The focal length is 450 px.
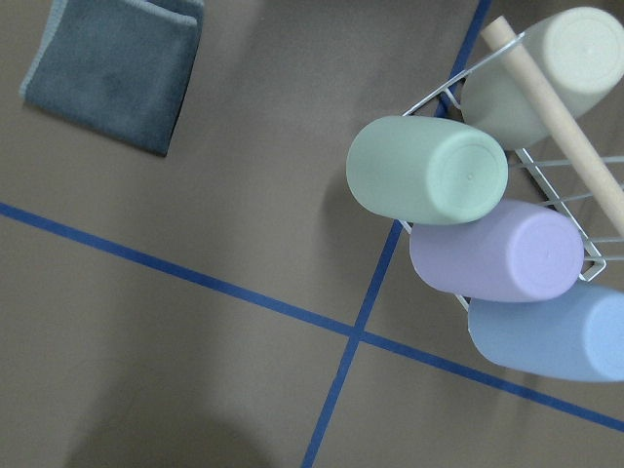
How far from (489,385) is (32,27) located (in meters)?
0.517

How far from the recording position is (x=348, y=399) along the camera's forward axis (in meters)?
0.415

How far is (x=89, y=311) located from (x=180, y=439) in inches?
5.49

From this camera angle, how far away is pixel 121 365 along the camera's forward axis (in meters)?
0.395

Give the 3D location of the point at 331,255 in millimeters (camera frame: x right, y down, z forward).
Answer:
(16, 21, 409)

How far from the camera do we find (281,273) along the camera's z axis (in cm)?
40.6

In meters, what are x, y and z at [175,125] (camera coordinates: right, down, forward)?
(-0.119, -0.093, 0.389)

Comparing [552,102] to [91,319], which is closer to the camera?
[552,102]

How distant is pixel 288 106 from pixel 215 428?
295mm

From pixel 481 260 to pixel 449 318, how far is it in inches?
6.20

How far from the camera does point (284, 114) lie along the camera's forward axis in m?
0.400

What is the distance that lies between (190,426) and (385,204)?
27.1 centimetres

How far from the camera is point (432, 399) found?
0.422m

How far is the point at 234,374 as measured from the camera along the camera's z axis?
40.5 centimetres

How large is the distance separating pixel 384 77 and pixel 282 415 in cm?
32.0

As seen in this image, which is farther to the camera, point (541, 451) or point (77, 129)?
point (541, 451)

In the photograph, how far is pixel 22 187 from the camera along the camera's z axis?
38.3 cm

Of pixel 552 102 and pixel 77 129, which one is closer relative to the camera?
pixel 552 102

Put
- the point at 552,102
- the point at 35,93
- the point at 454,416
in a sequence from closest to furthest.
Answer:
the point at 552,102 → the point at 35,93 → the point at 454,416

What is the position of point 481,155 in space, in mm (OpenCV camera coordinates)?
(93, -43, 251)

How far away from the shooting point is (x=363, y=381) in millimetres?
416

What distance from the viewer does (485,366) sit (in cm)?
42.6

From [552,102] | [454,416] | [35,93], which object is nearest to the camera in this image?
[552,102]
